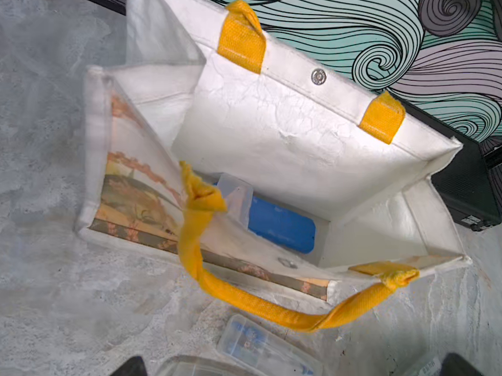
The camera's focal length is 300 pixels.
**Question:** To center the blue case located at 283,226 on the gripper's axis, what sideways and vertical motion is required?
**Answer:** left 1.4 centimetres, then down 13.1 centimetres

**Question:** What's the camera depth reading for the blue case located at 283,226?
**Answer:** about 40.4 centimetres

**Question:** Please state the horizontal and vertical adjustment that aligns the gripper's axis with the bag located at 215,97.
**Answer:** left 7.0 centimetres, then up 4.1 centimetres

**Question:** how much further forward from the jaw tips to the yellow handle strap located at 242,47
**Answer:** about 21.3 centimetres

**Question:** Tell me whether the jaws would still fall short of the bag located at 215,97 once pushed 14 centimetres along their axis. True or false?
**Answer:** true

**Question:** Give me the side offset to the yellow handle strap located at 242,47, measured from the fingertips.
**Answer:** left 4.3 centimetres

